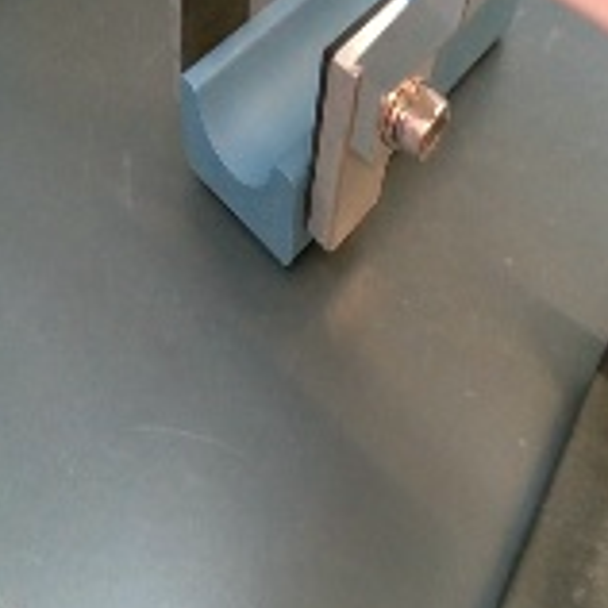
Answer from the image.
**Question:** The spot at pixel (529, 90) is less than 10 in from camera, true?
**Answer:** yes

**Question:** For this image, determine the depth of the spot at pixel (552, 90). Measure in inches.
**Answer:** 7.2

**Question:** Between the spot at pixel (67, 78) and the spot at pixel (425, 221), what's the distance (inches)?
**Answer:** 4.4

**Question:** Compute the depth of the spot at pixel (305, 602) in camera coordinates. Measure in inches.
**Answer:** 4.5

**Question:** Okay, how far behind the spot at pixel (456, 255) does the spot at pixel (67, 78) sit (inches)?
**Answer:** 0.9

